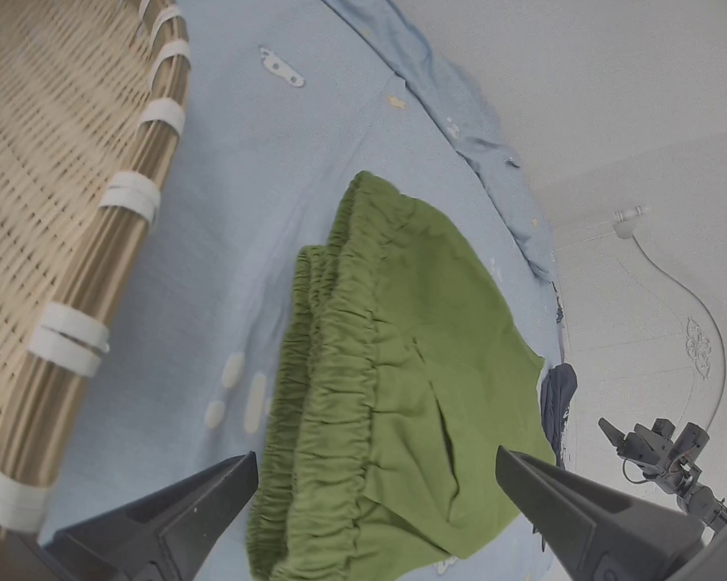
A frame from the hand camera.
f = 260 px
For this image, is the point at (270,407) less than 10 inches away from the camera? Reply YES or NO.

YES

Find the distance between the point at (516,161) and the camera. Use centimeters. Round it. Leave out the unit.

63

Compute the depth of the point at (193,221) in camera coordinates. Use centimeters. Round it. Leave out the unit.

11

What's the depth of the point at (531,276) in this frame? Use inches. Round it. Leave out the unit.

27

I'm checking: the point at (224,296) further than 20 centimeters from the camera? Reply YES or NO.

NO

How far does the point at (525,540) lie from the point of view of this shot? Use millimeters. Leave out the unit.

294

